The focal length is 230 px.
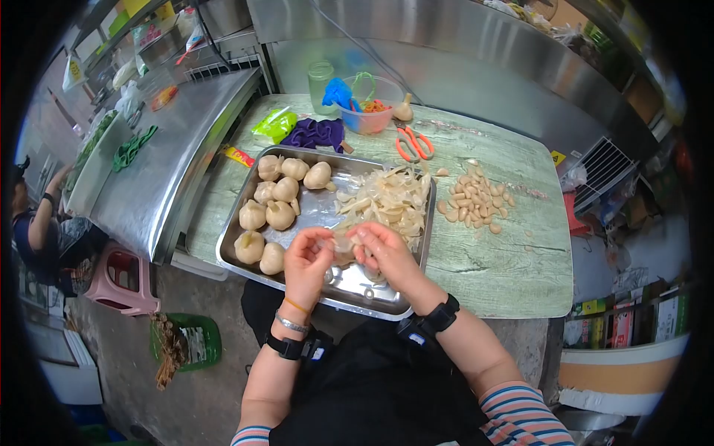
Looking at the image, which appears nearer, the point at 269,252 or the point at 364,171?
the point at 269,252

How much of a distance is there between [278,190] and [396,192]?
0.733 feet

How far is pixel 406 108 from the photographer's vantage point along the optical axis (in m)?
0.517

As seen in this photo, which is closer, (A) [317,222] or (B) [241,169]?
(A) [317,222]

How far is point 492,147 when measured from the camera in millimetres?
532

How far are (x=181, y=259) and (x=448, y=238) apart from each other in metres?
0.972

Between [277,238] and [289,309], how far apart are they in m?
0.177

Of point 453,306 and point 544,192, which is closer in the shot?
point 453,306

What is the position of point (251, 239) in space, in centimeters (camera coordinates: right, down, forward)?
(-19.6, 3.3, 38.2)

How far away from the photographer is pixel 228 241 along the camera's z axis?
1.313 ft

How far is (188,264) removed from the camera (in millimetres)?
722

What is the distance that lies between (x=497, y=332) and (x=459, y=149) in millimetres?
842

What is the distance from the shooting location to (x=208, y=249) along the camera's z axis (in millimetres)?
430

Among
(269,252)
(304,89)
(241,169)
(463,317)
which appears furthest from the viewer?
(304,89)

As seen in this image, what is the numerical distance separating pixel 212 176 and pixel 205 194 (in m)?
0.053

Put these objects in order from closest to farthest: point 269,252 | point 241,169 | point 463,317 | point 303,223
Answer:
point 463,317 → point 269,252 → point 303,223 → point 241,169

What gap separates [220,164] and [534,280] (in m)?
0.835

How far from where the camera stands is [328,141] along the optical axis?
0.522 meters

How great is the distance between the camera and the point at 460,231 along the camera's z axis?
0.445m

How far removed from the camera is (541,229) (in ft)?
1.443

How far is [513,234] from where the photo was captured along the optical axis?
1.442ft

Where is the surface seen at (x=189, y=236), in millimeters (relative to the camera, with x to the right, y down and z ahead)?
(-409, 36, 440)

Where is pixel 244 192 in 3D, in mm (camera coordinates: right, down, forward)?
(-246, -61, 442)
